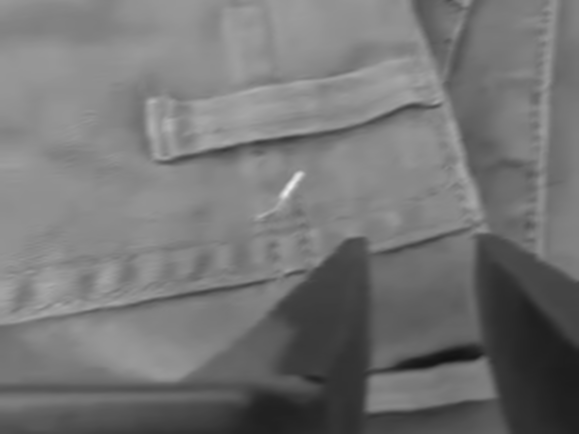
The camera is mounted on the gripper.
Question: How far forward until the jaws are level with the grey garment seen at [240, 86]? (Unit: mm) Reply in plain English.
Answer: Something like 32 millimeters.

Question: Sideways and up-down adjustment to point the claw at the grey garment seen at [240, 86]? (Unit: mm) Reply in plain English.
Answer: 38 millimeters to the left and 29 millimeters up, roughly.

